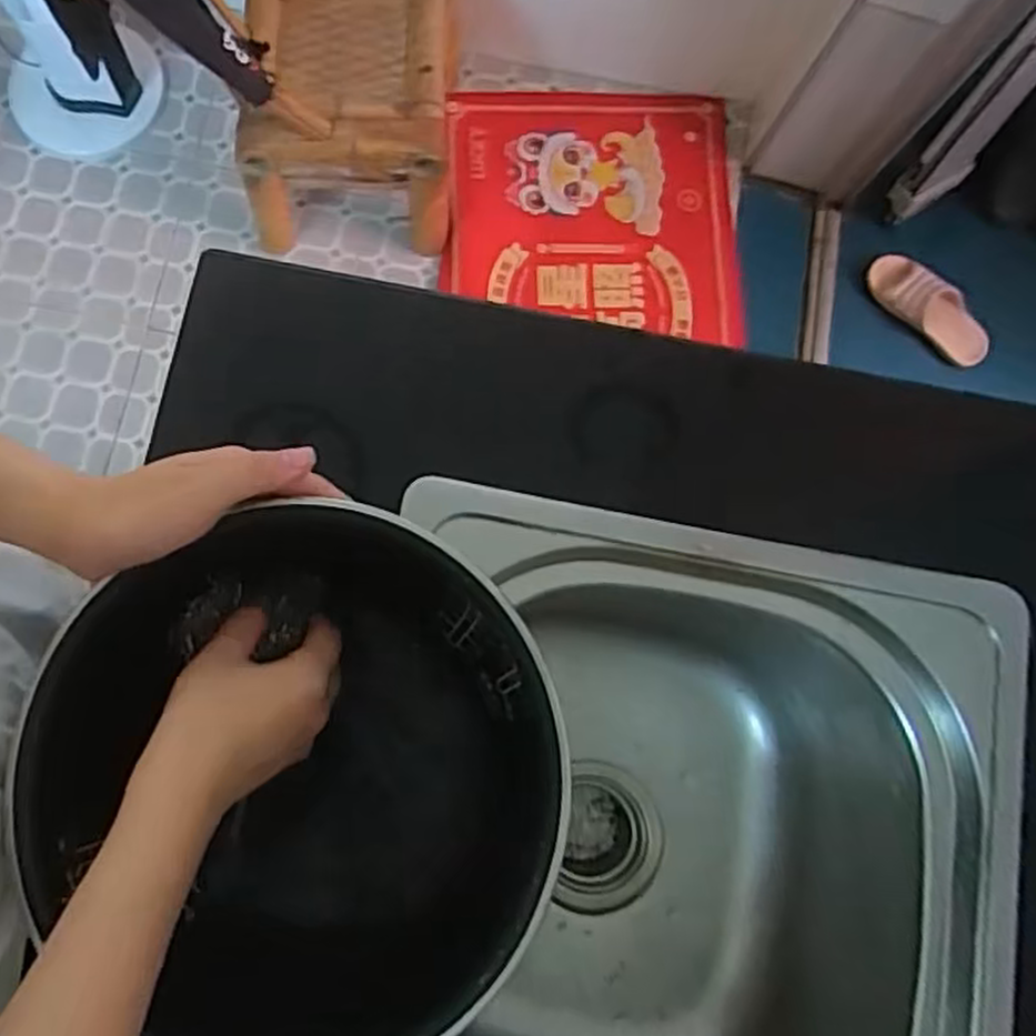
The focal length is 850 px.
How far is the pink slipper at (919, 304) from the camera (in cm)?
136.0
